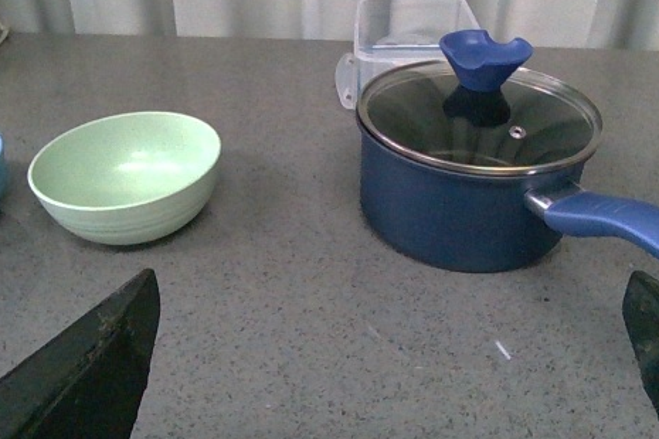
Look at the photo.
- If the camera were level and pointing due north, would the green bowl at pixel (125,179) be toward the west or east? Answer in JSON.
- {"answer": "west"}
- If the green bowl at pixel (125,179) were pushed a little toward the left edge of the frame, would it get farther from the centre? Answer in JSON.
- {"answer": "yes"}
